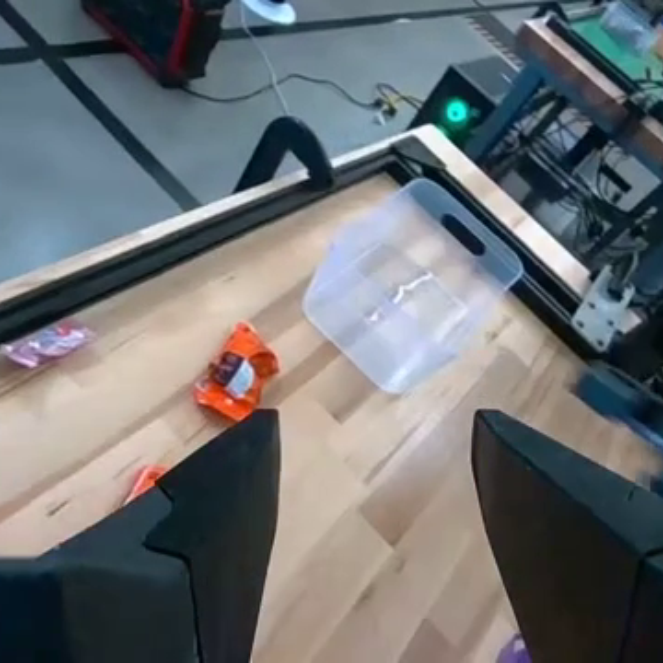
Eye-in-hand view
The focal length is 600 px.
Q1. Tell me whether the orange candy at x=231, y=371 sits left of the fingers. (Y/N)
A1. Y.

Q2. For this image, determine the depth of the orange candy at x=231, y=371. Round it.
A2. ~17 in.

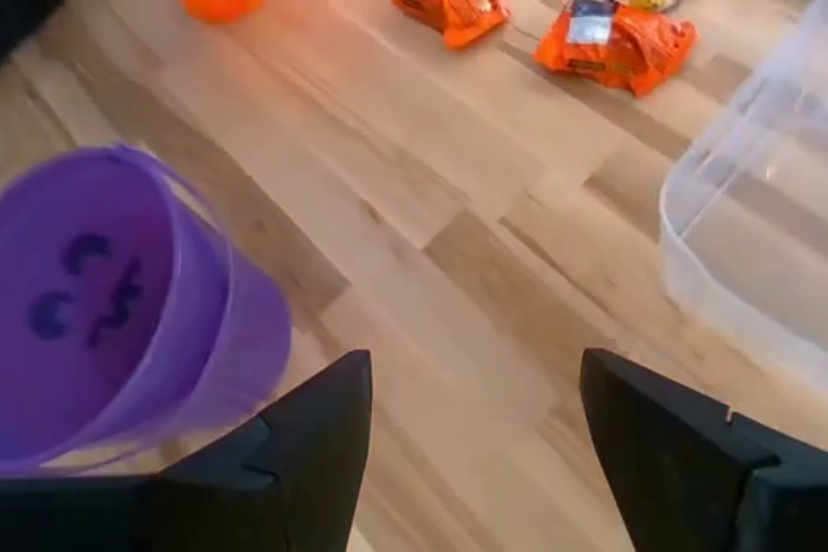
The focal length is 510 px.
Q3. Tell me whether the purple bucket at x=83, y=328 sits left of the fingers. (Y/N)
A3. Y.

Q4. For this image, determine the depth of the purple bucket at x=83, y=328. Round it.
A4. ~12 in.

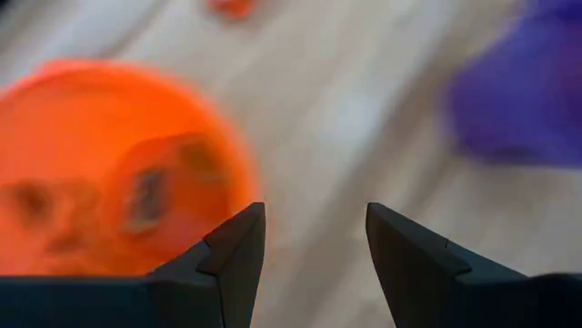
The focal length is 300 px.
Q5. Tell me whether the orange bucket at x=101, y=155 sits left of the fingers. (Y/N)
A5. Y.

Q6. For this image, determine the depth of the orange bucket at x=101, y=155. Round it.
A6. ~9 in.

